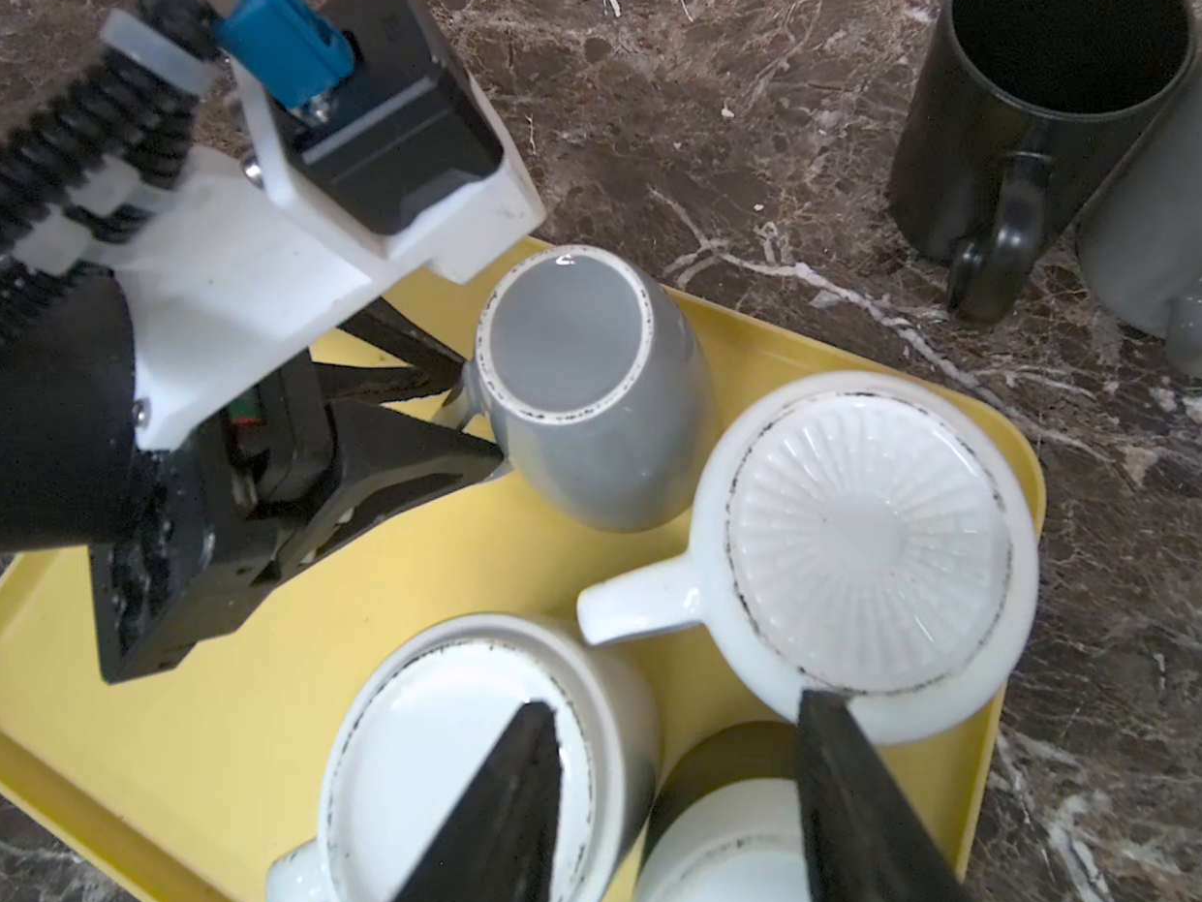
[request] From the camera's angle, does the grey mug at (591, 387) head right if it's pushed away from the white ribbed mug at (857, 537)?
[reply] no
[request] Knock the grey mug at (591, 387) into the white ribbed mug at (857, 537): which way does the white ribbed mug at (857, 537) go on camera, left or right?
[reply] right
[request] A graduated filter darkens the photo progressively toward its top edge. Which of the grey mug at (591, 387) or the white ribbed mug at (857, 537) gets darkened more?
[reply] the grey mug
